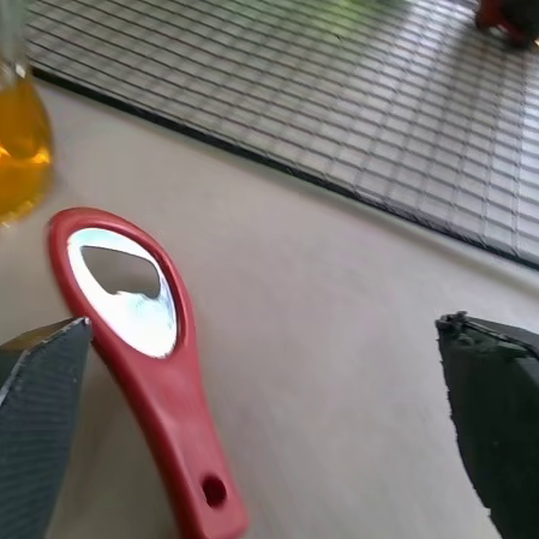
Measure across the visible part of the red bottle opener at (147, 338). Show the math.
Actual size ~ 9.8 cm
Edge pixels: (83, 207), (242, 532)
Apparent size = sqrt((242 - 83)**2 + (532 - 207)**2) = 362 px
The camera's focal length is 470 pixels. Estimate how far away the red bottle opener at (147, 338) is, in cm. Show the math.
Depth = focal length * actual size / apparent size = 470 * 9.8 / 362 = 12.7 cm
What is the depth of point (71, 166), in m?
0.171
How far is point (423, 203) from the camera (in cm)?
18.6
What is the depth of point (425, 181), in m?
0.194
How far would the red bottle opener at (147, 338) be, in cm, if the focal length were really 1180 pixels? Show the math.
Depth = focal length * actual size / apparent size = 1180 * 9.8 / 362 = 31.9 cm
